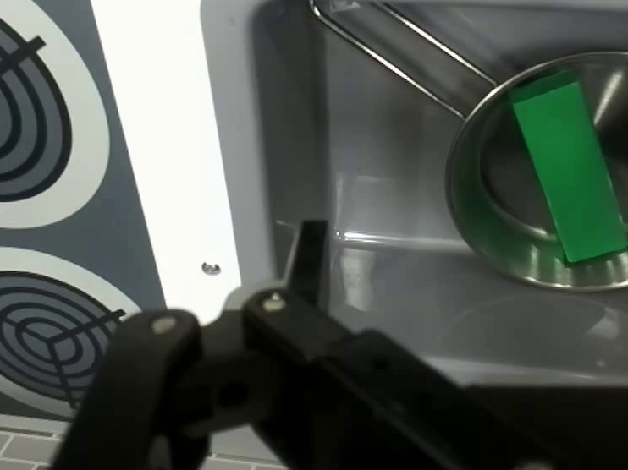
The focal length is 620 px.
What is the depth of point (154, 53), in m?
0.208
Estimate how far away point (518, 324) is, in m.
0.290
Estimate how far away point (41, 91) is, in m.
0.222
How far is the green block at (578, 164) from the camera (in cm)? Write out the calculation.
Real size ≈ 2.9 cm
Opposite edges: (537, 178), (602, 157)
Size in pixels = √((602 - 537)² + (178 - 157)²) = 68 px
Depth = focal length · real size / size in pixels = 620 · 2.9 / 68 = 26.4 cm
